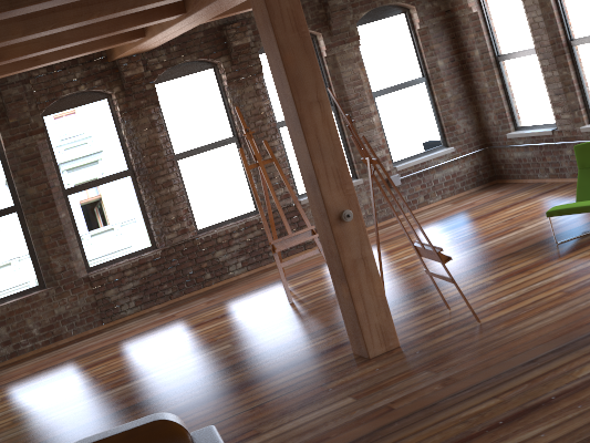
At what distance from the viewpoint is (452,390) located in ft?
22.2

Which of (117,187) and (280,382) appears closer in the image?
(280,382)

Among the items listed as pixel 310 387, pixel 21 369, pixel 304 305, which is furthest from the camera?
pixel 21 369

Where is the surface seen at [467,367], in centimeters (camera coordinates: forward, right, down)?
(713, 121, 102)

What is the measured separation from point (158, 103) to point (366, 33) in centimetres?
320

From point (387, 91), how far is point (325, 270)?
3.22 metres

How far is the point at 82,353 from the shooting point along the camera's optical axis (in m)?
10.9

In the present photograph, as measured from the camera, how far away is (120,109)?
11.9 meters

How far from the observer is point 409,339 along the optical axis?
8136 mm

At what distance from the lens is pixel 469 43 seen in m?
13.6

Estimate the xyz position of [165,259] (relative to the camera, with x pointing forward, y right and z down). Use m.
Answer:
(12.20, -1.61, 0.47)

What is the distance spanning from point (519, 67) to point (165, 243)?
5192 millimetres

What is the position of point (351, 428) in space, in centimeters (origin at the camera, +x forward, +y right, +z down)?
(661, 36, 135)

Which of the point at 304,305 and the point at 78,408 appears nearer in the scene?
the point at 78,408

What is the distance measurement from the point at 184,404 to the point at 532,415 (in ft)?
10.2

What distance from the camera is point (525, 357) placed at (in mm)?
7010

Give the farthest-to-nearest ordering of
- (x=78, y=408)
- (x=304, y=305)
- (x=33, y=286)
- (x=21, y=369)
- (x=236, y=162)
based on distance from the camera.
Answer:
(x=236, y=162) > (x=33, y=286) > (x=21, y=369) > (x=304, y=305) > (x=78, y=408)

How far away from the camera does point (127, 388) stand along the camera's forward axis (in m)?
9.04

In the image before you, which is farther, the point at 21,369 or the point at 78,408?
the point at 21,369

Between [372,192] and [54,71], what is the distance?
5.19 meters

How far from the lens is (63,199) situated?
38.6 ft

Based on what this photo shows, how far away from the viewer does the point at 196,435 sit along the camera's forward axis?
218 inches

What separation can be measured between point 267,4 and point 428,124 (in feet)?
22.0
